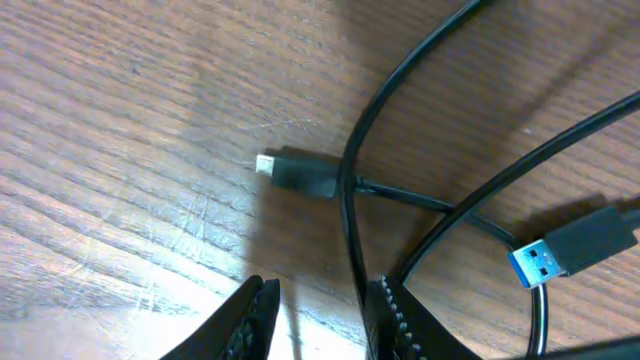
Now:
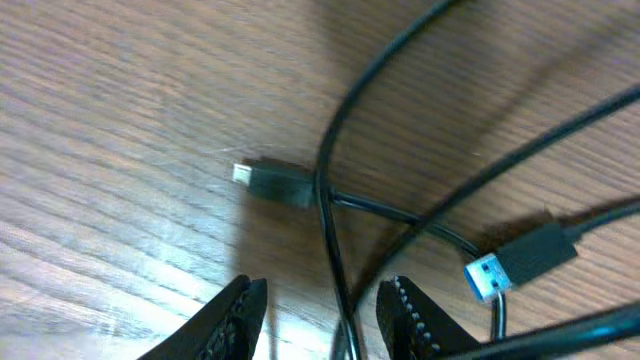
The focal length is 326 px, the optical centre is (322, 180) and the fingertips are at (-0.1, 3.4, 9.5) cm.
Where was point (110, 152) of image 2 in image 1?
[149, 128]
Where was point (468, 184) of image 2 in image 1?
[517, 165]
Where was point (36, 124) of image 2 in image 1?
[77, 99]
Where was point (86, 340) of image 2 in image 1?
[127, 314]
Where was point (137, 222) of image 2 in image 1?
[175, 199]
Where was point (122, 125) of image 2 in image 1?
[160, 101]
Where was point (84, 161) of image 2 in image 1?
[123, 137]
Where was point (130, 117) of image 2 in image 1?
[168, 93]
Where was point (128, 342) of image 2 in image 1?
[167, 318]
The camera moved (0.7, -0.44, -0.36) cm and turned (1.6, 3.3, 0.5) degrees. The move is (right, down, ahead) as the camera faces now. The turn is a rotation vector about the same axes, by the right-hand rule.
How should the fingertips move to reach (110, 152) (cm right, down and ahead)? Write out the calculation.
Match in image 1: (149, 128)
Lens distortion: small
Without the rotation = (149, 128) rotated by (-1.6, -3.3, -0.5) degrees = (124, 137)
Disparity in y = 137 - 152 = -15 px
Pixels from centre = 137 - 180 = -43 px
Depth = (focal length * move down - pixels from centre * move ahead) / disparity = (326 * (-0.44) - (-43) * (-0.36)) / (-15) = (-143.44 - 15.48) / (-15) = -158.92 / (-15) = 10.6 cm
Right of the camera = (x - centre x) * depth / focal length = (110 - 322) * 10.6 / 326 = -6.9 cm
Down from the camera = (y - centre y) * depth / focal length = (152 - 180) * 10.6 / 326 = -0.9 cm
Offset = (right, down, depth) - fingertips = (-6.9, -0.9, 10.6) - (-0.1, 3.4, 9.5) = (-6.8, -4.3, 1.1) cm
Would the fingertips close on that exact spot? no
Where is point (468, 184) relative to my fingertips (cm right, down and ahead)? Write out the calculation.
Match in image 1: (517, 165)
Lens distortion: small
Without the rotation = (517, 165) rotated by (-1.6, -3.3, -0.5) degrees = (492, 173)
Disparity in x = 492 - 468 = 24 px
Pixels from centre = 492 - 322 = 170 px
Depth = (focal length * move right - pixels from centre * move ahead) / disparity = (326 * 0.7 - 170 * (-0.36)) / 24 = (228.2 - (-61.2)) / 24 = 289.4 / 24 = 12.1 cm
Right of the camera = (x - centre x) * depth / focal length = (468 - 322) * 12.1 / 326 = 5.4 cm
Down from the camera = (y - centre y) * depth / focal length = (184 - 180) * 12.1 / 326 = 0.1 cm
Offset = (right, down, depth) - fingertips = (5.4, 0.1, 12.1) - (-0.1, 3.4, 9.5) = (5.5, -3.3, 2.6) cm
Would the fingertips close on that exact spot? no
